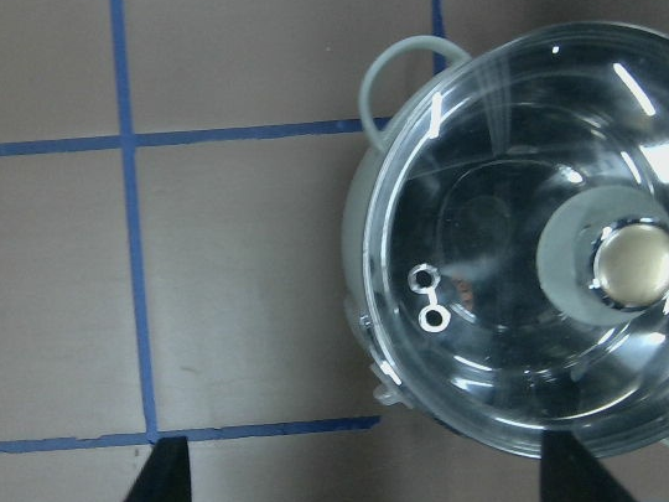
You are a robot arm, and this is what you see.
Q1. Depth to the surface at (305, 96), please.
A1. 42.7 centimeters.

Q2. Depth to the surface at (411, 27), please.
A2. 42.2 centimeters.

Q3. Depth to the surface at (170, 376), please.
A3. 44.8 centimeters.

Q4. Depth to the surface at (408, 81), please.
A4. 43.0 centimeters.

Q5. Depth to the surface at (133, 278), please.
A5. 43.9 centimeters.

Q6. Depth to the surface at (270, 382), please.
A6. 45.1 centimeters.

